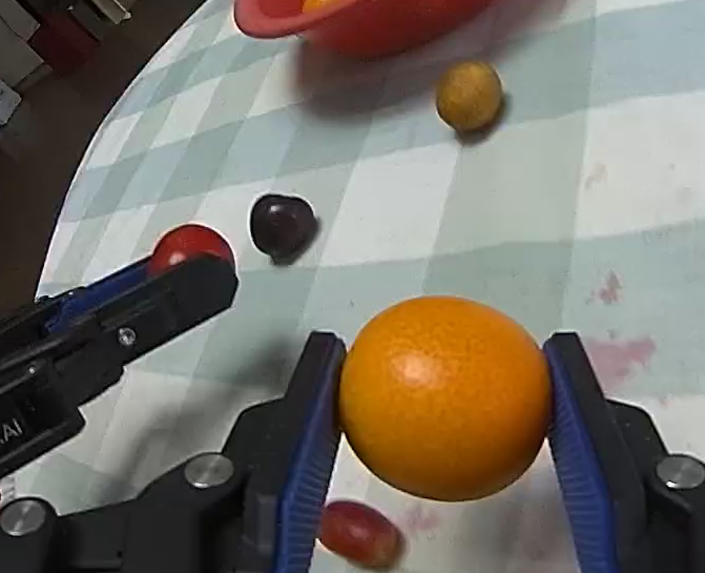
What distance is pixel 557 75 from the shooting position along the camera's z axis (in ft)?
0.767

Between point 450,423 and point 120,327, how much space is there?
106mm

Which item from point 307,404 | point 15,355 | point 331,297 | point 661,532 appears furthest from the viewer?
point 331,297

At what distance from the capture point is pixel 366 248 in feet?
0.826

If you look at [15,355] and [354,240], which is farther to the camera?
[354,240]

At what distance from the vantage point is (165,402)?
0.927ft

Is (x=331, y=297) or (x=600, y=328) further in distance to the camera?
(x=331, y=297)

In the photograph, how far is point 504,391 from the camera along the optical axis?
0.104m

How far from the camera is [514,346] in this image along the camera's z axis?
109 millimetres

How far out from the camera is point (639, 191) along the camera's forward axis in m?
0.187

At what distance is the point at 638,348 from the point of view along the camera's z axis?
16.4 cm

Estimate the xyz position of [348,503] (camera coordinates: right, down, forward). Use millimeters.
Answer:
(-3, 64, 183)

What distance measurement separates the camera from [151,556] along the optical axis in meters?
0.070

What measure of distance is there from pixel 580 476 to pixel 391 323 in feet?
0.140

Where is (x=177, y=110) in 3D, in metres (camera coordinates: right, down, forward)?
(-0.132, -0.125, 0.452)

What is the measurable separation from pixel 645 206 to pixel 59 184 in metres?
2.393

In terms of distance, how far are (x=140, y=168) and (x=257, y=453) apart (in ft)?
1.260

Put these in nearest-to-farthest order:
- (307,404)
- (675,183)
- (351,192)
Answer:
(307,404), (675,183), (351,192)

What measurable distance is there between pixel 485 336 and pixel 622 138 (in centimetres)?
12.9

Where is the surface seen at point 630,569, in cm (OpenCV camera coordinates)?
(3.2, 3.5, 6.7)

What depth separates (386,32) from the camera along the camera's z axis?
279mm

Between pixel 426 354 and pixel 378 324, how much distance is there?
0.045 ft

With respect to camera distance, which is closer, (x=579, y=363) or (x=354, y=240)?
(x=579, y=363)
